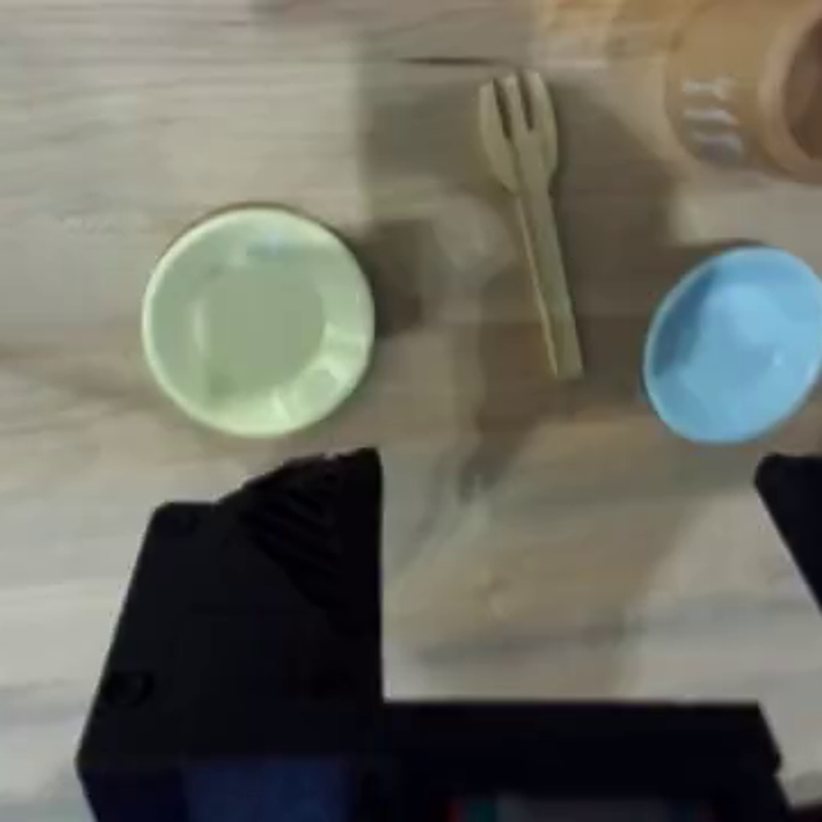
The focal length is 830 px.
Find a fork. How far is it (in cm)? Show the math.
Location: (533, 218)
Edges: (509, 74), (560, 378)
Span in the image = √((560 - 509)² + (378 - 74)²) = 308 px
Real span ≈ 11.3 cm
Distance = focal length × real span / span in the image = 830 × 11.3 / 308 = 30.5 cm
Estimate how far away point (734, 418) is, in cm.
34.1
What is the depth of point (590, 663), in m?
0.388
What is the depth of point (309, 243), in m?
0.281
